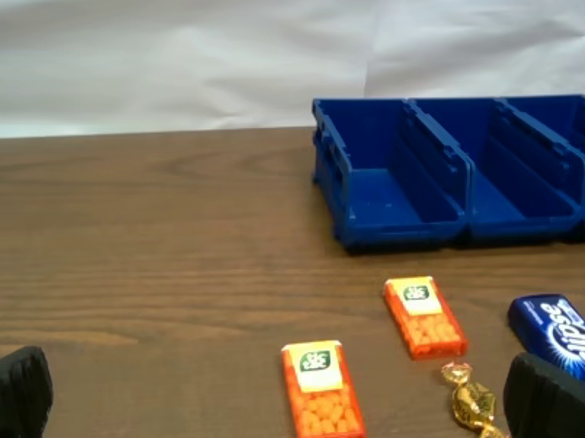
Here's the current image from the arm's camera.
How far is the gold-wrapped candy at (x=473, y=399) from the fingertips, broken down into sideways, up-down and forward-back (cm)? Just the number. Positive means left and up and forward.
(-11.0, -14.5, 12.8)
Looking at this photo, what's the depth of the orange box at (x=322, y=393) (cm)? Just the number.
27.2
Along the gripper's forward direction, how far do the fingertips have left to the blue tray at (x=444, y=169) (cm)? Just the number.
30.6
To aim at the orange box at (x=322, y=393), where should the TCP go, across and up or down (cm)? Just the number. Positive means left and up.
(-2.3, -14.4)
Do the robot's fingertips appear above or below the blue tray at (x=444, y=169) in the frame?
below
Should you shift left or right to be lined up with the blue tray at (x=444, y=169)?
right
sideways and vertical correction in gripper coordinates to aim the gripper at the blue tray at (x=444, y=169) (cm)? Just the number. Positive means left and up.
(-12.9, -7.5)
